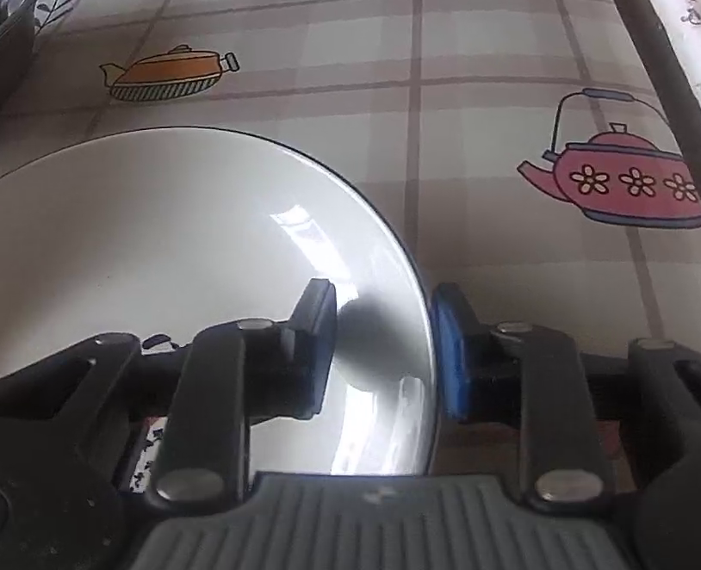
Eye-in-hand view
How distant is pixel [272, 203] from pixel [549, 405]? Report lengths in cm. around 11.8 cm
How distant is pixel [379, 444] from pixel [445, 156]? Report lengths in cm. around 12.8 cm
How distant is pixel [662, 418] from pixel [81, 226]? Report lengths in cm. around 17.7 cm
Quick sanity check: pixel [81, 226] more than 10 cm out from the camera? yes
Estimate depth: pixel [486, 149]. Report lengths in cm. around 22.7 cm
